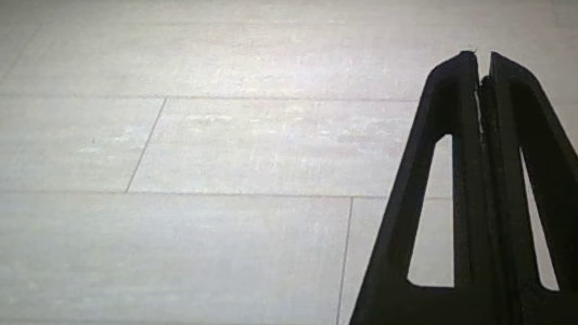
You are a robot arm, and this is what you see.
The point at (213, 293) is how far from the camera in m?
0.921

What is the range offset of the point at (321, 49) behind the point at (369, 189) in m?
0.223

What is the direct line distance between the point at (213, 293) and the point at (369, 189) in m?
0.248

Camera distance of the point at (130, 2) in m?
1.382

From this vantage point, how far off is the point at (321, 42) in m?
1.231

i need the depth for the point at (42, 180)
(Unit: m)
1.097

